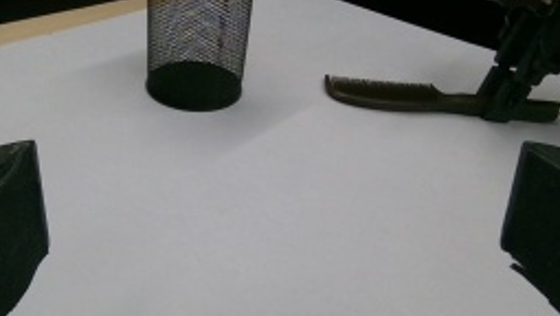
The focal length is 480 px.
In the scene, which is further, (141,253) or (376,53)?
(376,53)

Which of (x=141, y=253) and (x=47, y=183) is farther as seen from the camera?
(x=47, y=183)

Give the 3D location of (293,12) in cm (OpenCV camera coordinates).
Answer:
(1.6, -19.2, 63.0)

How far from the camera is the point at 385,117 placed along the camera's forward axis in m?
0.42

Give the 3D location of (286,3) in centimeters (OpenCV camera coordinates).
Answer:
(0.8, -21.3, 65.6)

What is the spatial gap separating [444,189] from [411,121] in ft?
0.31

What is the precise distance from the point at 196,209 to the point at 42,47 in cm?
26.9

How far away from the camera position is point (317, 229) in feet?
0.96

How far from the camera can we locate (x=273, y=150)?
1.168 ft

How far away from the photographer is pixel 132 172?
0.31 meters

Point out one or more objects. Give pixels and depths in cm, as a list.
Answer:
- comb [394, 93]: 43.8 cm

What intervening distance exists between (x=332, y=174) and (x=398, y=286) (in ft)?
0.33

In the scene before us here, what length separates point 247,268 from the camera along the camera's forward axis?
0.846 ft

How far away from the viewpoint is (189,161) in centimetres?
32.9

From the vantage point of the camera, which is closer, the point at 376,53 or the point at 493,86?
the point at 493,86

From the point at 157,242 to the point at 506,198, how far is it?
0.25 m

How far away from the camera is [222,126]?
1.226 feet

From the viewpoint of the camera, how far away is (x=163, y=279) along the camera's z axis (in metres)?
0.24
